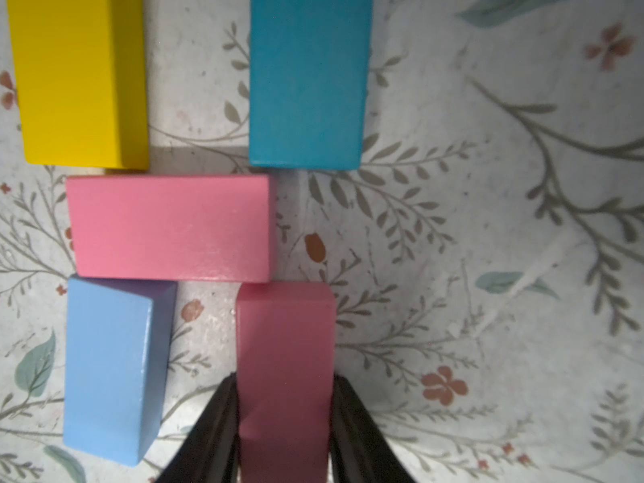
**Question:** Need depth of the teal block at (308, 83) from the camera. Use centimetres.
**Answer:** 6.7 cm.

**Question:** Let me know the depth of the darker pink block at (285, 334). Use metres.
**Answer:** 0.080 m.

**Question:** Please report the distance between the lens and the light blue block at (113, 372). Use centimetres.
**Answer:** 8.1 cm.

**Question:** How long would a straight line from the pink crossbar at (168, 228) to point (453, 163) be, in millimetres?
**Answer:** 86 mm.

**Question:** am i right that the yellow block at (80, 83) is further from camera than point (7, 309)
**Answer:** No.

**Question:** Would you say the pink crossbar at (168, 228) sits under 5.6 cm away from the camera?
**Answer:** No.

